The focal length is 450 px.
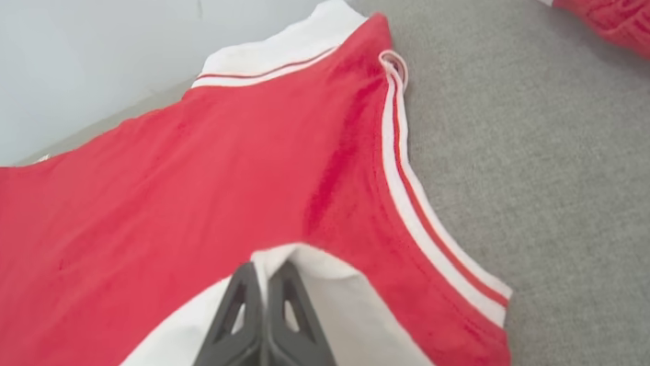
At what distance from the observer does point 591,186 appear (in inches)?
7.87

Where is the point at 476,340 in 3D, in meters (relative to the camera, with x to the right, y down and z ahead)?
(0.057, 0.059, 0.168)

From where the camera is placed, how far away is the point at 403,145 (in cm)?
24.2

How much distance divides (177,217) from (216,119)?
8.9cm

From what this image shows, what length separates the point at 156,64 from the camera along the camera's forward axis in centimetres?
59.5

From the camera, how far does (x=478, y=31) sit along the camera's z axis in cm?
29.6

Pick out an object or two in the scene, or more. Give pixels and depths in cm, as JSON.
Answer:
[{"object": "garment", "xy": [153, 220], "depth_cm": 28.0}]

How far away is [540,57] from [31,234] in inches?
14.22

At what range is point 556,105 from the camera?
9.24 inches

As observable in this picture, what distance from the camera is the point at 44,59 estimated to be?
1.894ft

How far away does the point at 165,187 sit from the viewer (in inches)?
11.78

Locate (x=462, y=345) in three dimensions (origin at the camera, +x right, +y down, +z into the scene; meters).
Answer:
(0.052, 0.061, 0.169)

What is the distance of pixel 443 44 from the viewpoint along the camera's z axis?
11.78 inches

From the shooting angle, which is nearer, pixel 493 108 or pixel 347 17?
pixel 493 108

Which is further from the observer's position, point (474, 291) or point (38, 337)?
point (38, 337)

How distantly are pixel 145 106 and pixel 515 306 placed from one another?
14.67 inches

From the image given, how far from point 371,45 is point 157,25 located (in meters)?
0.368

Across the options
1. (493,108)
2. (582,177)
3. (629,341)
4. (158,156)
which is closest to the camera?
(629,341)
